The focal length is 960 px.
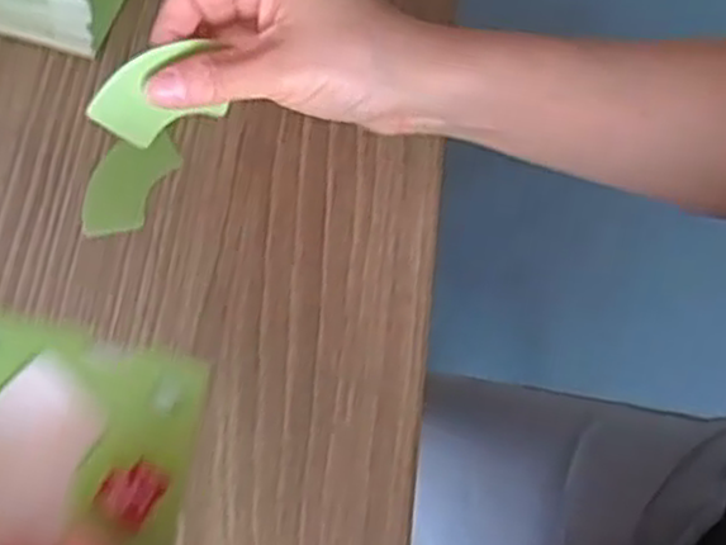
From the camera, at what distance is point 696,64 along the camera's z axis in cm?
39.5

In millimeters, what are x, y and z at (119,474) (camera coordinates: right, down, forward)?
(-72, 60, 280)

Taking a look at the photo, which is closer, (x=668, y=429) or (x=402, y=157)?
(x=402, y=157)

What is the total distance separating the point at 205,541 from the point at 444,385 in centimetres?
31.1

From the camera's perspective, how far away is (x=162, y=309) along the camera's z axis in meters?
0.412

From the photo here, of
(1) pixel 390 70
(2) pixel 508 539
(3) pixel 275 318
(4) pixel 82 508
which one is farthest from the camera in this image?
(2) pixel 508 539

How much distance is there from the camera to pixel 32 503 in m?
0.265

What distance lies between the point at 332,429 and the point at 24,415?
0.475ft

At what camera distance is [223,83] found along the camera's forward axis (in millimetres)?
361

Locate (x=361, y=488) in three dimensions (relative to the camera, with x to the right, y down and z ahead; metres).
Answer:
(-0.001, 0.085, 0.378)

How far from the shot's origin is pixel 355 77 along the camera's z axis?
1.179ft

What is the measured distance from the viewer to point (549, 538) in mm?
596

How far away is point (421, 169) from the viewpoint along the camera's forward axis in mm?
434

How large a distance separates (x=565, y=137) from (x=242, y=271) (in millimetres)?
149

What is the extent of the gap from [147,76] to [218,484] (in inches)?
6.41

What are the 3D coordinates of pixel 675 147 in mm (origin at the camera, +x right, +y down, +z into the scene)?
(129, -52, 403)

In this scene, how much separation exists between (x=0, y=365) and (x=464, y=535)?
0.407 m

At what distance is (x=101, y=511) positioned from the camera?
0.896 feet

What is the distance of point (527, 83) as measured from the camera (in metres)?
0.381

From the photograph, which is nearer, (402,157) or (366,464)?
(366,464)

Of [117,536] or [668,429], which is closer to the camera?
[117,536]

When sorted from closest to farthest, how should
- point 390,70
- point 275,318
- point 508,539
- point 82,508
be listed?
point 82,508
point 390,70
point 275,318
point 508,539

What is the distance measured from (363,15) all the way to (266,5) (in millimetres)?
37
